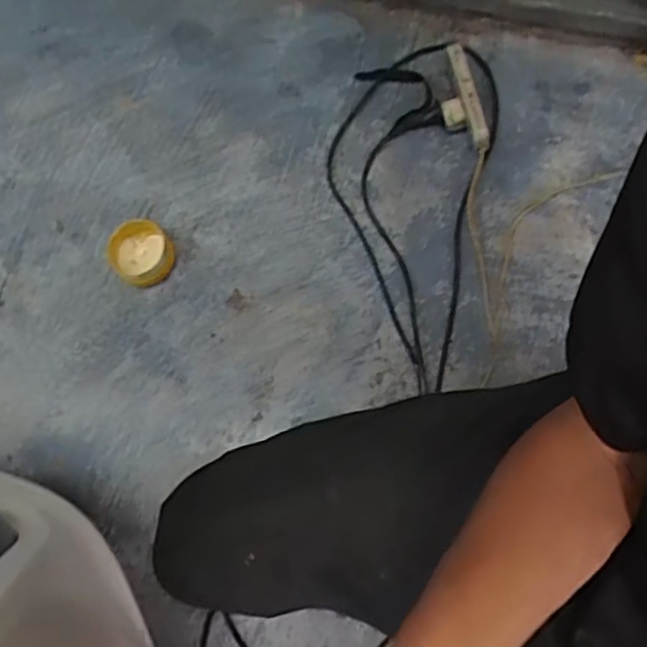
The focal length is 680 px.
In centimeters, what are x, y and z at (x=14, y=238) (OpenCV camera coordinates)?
(-44.6, -12.2, 97.6)

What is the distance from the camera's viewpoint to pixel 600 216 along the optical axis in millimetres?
924

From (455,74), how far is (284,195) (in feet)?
0.947

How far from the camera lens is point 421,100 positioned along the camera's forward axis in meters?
0.979

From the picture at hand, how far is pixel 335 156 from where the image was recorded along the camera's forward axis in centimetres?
97.8

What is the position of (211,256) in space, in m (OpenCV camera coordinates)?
(-0.159, -0.095, 0.961)

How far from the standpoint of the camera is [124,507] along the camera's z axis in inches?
34.61

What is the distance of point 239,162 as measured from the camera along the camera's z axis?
98.9cm

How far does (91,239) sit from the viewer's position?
98.6cm

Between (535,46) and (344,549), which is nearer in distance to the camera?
(344,549)

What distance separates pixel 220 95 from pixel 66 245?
32.5 cm

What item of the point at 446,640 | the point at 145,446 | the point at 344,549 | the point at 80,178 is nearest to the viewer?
the point at 446,640

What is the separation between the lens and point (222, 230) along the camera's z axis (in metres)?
0.971

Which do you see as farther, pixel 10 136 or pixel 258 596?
pixel 10 136

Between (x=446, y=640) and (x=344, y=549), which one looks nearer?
(x=446, y=640)

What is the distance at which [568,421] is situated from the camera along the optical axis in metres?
0.430

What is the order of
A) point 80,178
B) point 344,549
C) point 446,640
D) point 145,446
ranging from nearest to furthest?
1. point 446,640
2. point 344,549
3. point 145,446
4. point 80,178

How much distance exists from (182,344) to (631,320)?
27.72 inches

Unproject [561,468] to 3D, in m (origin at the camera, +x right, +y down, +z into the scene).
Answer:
(0.144, 0.088, 0.409)

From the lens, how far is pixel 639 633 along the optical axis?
1.720ft

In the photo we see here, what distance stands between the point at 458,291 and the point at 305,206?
0.810ft

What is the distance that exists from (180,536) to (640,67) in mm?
869

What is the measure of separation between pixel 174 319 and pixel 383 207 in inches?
13.05
